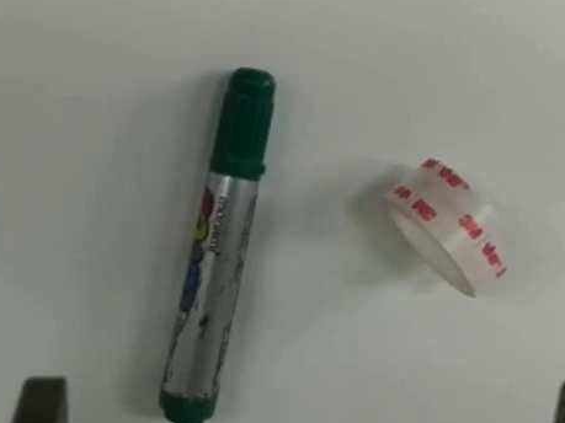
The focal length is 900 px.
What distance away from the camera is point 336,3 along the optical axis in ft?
0.99

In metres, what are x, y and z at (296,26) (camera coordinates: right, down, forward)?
(0.003, -0.059, 0.301)

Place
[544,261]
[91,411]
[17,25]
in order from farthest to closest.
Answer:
1. [544,261]
2. [91,411]
3. [17,25]

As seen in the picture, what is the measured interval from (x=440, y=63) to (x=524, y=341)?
4.20 inches

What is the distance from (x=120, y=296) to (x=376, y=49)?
0.12 m

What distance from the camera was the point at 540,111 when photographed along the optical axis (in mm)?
327

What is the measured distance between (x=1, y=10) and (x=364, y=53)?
11.7 centimetres

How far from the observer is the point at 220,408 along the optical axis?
319mm

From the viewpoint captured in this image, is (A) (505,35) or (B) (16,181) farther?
(A) (505,35)

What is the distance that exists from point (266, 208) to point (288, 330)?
4.5 centimetres

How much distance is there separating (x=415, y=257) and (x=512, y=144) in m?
0.05

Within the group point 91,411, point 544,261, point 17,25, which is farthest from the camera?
point 544,261

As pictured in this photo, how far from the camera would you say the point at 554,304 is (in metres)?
0.34

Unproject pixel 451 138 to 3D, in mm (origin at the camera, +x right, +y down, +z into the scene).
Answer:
(55, -24, 321)

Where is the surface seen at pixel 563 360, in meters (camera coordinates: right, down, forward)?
(0.102, 0.056, 0.348)

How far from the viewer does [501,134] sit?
0.33 m

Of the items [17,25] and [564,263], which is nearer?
[17,25]

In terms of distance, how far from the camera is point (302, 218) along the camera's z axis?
314mm

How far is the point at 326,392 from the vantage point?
1.078 feet

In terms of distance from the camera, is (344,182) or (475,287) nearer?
(475,287)

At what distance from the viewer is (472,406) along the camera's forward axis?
34.4 centimetres

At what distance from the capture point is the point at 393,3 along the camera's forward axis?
1.010ft
